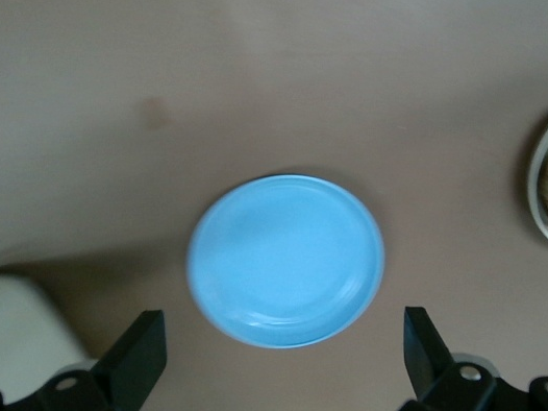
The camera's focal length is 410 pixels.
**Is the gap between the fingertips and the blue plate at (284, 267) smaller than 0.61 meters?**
Yes.

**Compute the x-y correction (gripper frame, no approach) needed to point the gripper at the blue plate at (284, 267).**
Left 0.020 meters, down 0.072 meters.

